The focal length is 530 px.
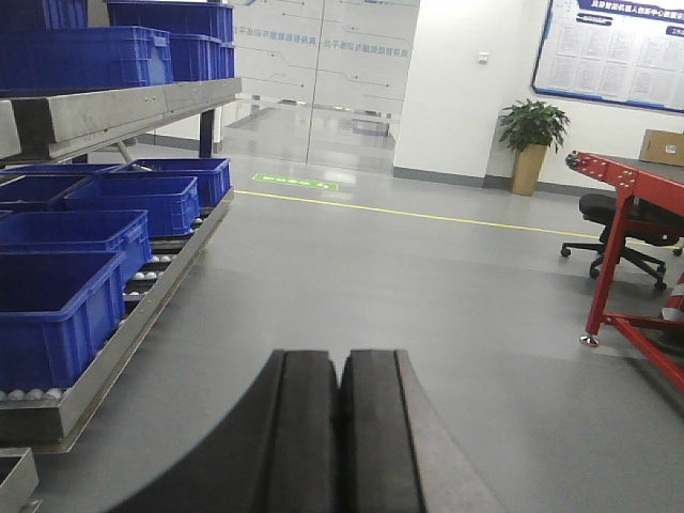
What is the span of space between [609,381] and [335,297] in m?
1.178

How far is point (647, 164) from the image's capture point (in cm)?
245.9

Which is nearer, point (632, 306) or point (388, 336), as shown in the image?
point (388, 336)

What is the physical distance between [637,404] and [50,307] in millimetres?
1975

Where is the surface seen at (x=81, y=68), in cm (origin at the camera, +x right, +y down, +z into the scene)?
(-65.5, -43.2, 138.0)

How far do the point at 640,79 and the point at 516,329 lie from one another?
4.408 metres

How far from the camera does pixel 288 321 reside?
2.190 meters

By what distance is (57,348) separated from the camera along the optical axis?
1.030 meters

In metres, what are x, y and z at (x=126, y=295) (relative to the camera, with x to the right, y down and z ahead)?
(-0.570, 0.173, 1.462)

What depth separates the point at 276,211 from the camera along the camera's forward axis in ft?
12.329

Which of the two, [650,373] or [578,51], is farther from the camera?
[578,51]

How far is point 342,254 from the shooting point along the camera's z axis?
10.001 ft

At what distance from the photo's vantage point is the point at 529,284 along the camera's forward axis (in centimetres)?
296.2

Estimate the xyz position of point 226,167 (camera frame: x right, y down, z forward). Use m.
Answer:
(-0.524, -0.329, 2.600)

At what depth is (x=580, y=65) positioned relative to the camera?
547.3 cm

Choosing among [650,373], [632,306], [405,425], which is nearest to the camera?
[405,425]

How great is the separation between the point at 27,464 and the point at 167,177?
1.546 m

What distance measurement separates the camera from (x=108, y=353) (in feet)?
3.827

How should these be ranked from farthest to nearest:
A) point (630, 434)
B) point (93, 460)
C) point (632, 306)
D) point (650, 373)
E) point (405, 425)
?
point (632, 306), point (650, 373), point (630, 434), point (93, 460), point (405, 425)

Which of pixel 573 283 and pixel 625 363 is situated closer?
pixel 625 363

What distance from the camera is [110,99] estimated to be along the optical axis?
1.084 meters

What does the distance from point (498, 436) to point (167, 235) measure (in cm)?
134.0

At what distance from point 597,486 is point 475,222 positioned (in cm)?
280.6
